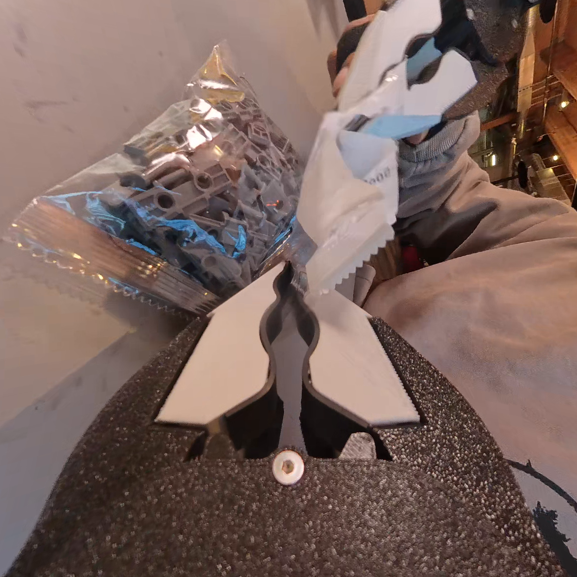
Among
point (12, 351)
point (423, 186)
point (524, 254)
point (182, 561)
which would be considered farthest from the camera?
point (423, 186)

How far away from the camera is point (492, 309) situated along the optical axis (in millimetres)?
261

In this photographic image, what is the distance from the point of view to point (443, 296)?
0.279 m

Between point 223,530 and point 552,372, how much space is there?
29.8 centimetres

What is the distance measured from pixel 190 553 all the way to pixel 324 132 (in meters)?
0.129

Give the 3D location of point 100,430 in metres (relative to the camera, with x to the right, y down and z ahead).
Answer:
(-0.042, 0.032, 0.062)

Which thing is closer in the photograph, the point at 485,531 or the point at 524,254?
the point at 485,531

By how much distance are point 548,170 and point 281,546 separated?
23.386 feet

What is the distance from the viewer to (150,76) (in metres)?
0.129

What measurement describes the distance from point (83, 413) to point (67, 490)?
0.140 feet

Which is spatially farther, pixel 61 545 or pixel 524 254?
pixel 524 254

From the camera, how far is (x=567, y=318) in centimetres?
24.1

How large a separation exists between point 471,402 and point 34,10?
0.338 m

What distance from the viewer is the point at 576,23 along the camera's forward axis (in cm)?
427.6

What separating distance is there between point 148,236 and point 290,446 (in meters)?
0.153

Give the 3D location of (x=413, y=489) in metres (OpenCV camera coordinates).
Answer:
(0.023, 0.036, 0.048)

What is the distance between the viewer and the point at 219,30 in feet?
0.582

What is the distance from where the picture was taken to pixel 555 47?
15.529ft

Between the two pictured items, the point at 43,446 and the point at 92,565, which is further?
the point at 43,446

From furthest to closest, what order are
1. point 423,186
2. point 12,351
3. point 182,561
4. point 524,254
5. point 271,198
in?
1. point 423,186
2. point 524,254
3. point 271,198
4. point 12,351
5. point 182,561

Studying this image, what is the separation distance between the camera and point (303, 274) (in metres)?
0.121

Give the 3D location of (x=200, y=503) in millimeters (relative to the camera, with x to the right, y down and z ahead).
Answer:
(-15, 37, 47)

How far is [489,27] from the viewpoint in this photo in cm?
16.1
